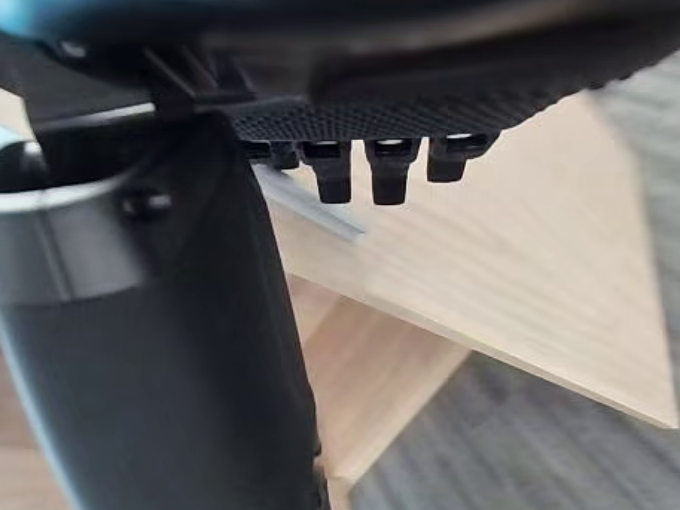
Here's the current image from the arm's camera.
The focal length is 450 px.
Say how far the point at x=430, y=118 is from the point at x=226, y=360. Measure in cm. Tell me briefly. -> I get 4.6 cm.
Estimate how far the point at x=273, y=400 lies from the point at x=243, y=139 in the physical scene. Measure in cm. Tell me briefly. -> Approximately 4.2 cm.
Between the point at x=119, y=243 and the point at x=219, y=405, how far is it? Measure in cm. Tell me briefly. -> About 2.6 cm apart.
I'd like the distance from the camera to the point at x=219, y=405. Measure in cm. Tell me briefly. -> 6.1 cm from the camera.
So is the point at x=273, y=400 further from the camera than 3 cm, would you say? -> Yes.
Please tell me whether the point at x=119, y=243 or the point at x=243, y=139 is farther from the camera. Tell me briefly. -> That's the point at x=243, y=139.
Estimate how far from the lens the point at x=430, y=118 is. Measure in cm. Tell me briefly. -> Maybe 6.8 cm.
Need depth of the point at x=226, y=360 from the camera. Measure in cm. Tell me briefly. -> The camera is 6.2 cm from the point at x=226, y=360.
